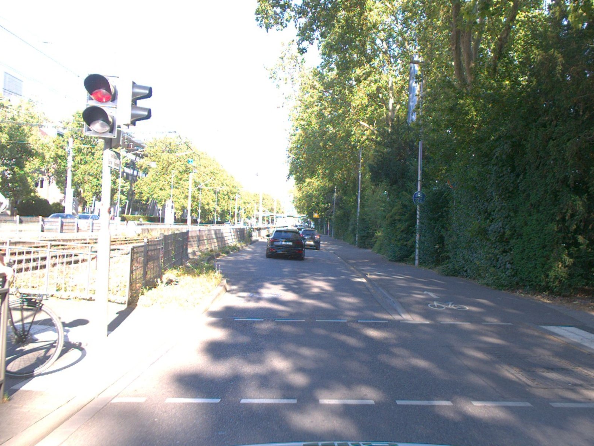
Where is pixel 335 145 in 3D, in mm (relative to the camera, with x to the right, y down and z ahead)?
(3629, -6949, 56248)

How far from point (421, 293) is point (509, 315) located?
300cm

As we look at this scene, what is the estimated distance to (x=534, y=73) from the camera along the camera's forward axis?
1171 centimetres

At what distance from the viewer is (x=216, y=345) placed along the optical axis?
7.75 metres

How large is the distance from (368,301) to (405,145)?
61.7ft

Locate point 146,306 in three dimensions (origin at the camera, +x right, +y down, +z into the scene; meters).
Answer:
(-2.63, 1.38, 10.56)

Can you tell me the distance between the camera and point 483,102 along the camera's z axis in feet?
48.5

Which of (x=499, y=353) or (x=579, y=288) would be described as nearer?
(x=499, y=353)

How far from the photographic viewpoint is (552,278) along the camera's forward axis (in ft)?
41.6

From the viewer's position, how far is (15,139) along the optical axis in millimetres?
66791

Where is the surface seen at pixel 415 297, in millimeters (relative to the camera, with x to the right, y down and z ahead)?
(2473, 1484, 12413)

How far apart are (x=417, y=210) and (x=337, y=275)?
829 cm

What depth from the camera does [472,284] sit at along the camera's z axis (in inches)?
643

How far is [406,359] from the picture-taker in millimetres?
7019

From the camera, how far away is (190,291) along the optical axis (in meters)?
12.8

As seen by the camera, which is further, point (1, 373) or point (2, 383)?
point (1, 373)

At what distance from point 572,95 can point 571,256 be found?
323cm

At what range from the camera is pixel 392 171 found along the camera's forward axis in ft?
99.7

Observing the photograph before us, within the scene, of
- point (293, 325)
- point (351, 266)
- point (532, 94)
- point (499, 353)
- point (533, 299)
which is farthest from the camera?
point (351, 266)

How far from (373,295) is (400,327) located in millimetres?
5078

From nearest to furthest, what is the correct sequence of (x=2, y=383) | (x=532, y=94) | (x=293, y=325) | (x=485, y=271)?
(x=2, y=383)
(x=293, y=325)
(x=532, y=94)
(x=485, y=271)

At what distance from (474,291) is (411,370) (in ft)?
27.7

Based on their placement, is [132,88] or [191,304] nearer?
[132,88]
